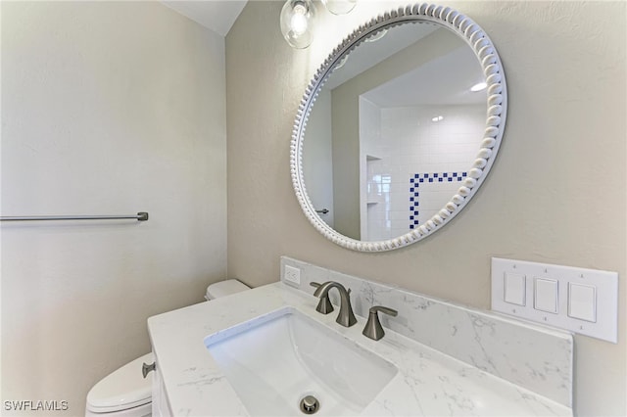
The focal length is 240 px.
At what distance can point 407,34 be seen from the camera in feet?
2.12

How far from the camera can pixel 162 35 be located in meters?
1.28

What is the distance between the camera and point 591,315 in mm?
398

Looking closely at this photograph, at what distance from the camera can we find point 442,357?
0.55 m

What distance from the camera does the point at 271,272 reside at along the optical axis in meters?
1.14

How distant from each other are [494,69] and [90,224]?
1528 millimetres

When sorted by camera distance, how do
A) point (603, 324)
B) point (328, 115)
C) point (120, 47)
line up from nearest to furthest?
point (603, 324), point (328, 115), point (120, 47)

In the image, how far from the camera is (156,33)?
126 cm

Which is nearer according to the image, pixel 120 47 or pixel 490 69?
pixel 490 69

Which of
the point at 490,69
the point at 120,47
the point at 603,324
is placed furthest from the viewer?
the point at 120,47

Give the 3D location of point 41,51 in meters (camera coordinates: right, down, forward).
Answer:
(-1.10, -0.64, 0.99)

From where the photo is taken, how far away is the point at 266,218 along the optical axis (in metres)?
1.16

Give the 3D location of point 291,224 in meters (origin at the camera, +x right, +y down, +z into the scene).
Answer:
(-0.09, 0.07, 1.02)

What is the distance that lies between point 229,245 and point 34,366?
35.4 inches

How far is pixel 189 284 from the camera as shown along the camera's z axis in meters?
1.38

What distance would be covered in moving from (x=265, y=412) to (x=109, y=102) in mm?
1393

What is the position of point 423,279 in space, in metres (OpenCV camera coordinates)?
(0.28, 0.18, 0.61)

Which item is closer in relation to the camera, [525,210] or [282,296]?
[525,210]

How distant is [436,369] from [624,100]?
57cm

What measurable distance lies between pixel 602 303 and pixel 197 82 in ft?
5.74

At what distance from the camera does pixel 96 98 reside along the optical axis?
1.09 meters

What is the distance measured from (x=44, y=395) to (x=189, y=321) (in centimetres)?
92

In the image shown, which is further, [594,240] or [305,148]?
[305,148]
